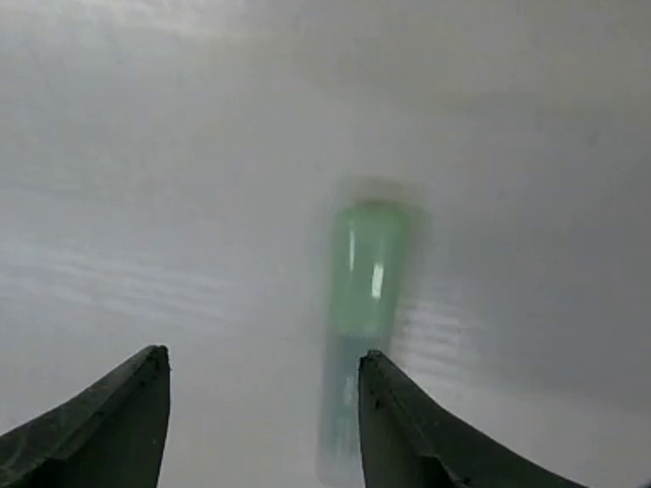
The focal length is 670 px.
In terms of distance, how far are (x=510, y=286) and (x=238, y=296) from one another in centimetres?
10.2

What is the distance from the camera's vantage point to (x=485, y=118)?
230mm

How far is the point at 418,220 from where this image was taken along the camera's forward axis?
24.3 centimetres

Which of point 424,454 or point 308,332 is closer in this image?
point 424,454

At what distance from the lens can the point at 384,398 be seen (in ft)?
0.360

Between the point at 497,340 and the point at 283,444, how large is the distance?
0.323 feet

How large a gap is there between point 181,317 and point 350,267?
0.071 metres

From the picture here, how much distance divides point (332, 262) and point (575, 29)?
4.41 inches

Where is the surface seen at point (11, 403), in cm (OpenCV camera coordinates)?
(-13.9, 7.0, 28.2)

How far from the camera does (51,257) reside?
25.8 cm

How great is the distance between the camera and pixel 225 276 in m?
0.255

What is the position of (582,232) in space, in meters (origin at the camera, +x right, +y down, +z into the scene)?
(0.090, -0.004, 0.240)

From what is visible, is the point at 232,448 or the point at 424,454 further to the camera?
the point at 232,448

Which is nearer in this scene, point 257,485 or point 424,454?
point 424,454

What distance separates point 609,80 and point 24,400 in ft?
0.856

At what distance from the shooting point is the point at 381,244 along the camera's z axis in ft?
0.810

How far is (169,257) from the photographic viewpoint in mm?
255

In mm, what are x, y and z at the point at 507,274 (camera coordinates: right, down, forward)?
(66, 11, 247)

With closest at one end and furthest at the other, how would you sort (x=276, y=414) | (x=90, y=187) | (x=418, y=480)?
(x=418, y=480) < (x=90, y=187) < (x=276, y=414)

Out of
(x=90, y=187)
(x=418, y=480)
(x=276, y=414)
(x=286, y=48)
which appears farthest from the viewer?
(x=276, y=414)

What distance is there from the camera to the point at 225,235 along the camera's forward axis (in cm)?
25.0

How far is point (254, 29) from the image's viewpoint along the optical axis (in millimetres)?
226

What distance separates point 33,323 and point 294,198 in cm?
12.3
